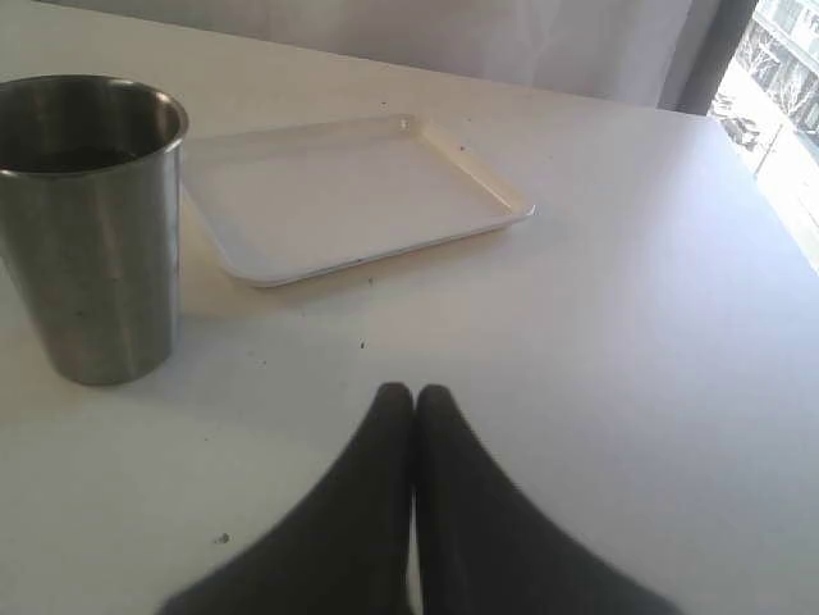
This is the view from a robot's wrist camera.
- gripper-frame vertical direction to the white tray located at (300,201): down
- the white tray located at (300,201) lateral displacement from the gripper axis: left 8 cm
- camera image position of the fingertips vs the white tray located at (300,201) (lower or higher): lower
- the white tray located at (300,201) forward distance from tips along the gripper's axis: 35 cm
